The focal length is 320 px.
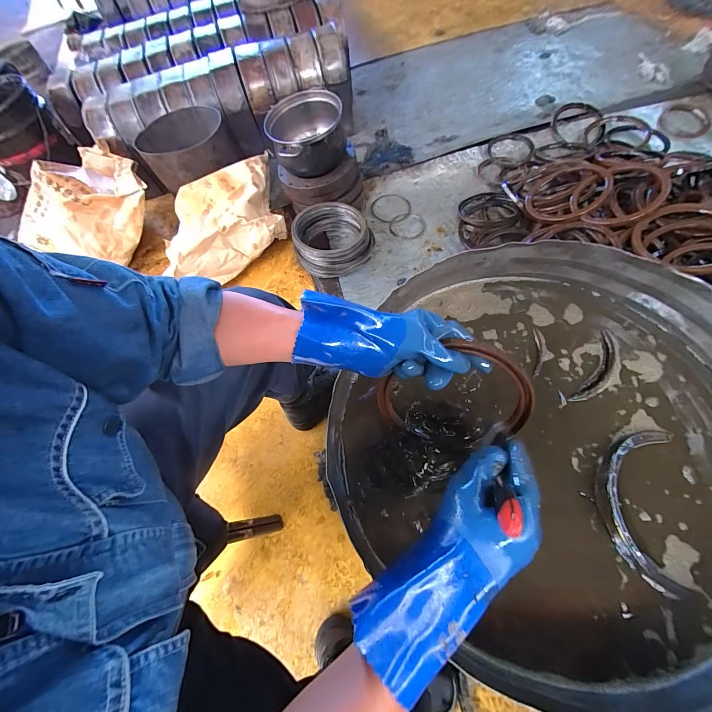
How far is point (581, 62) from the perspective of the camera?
1.405 meters

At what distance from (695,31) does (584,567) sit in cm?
249.5

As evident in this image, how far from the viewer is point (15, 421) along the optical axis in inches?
7.69

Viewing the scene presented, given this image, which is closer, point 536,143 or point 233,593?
point 233,593

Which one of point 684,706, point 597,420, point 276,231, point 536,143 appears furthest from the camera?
point 536,143

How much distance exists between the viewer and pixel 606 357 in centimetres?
49.1

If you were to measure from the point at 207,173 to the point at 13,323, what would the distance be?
0.982 meters

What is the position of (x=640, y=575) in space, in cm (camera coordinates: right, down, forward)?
(33.6, 26.0, 37.5)

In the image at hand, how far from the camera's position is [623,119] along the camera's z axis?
1.138 metres

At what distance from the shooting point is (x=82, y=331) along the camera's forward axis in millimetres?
226

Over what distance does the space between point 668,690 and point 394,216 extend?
42.61 inches

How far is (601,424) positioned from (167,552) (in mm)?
544

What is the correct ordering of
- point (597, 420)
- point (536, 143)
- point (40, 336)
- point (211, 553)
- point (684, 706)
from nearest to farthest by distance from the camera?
point (40, 336)
point (684, 706)
point (597, 420)
point (211, 553)
point (536, 143)

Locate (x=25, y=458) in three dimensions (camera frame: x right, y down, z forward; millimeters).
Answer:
(-209, 65, 201)

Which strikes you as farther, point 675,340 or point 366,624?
point 675,340

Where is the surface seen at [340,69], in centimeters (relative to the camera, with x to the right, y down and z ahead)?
(-5.6, -103.2, 114.3)

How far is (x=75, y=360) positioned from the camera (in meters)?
0.229

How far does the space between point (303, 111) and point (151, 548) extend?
111.4 centimetres

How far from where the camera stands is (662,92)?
4.209 ft

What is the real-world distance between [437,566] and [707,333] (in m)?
0.529

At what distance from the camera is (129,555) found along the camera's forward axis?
0.217 metres

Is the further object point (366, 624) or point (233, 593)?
point (233, 593)

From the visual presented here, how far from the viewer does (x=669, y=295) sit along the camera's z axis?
472 millimetres
